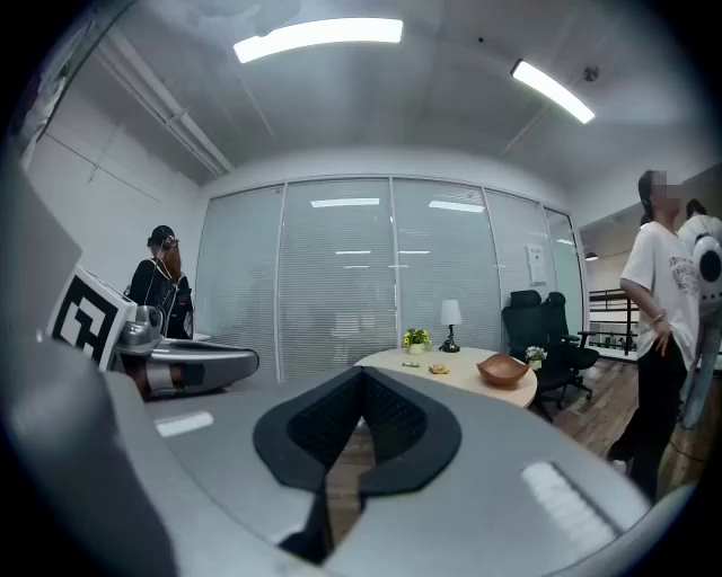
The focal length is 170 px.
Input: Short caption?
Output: Gripper's view of an office with a round table
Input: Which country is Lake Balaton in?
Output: Lake Balaton is in Hungary.
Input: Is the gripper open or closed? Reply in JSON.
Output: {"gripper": "open"}
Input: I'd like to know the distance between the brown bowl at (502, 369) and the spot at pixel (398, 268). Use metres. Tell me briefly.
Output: Around 1.06 m, point to point.
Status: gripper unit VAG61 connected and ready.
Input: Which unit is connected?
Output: VAG61
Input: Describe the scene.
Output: A fisheye view from a gripper shows a room with glass partitions and blinds behind a light-coloured round table. The table holds a brown bowl, a small lamp and potted flowers, with black office chairs beside it. People are standing on the left and right sides.
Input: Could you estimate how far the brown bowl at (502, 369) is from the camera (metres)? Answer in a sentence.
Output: That's 0.61 m.
